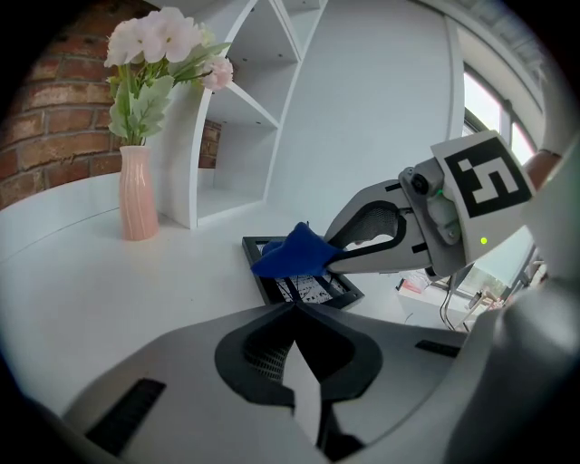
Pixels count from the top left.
Q1. Camera-to-point at x=361, y=258 range?
A1. Along the camera's viewing axis, the point at x=361, y=258 is 120 millimeters out.

Q2. Which is farther out, the point at x=249, y=229 or the point at x=317, y=270?
A2. Comparing the point at x=249, y=229 with the point at x=317, y=270, the object at greater depth is the point at x=249, y=229.

Q3. Range to the point at x=304, y=127?
A3. In camera coordinates, the point at x=304, y=127 has a depth of 579 millimeters.

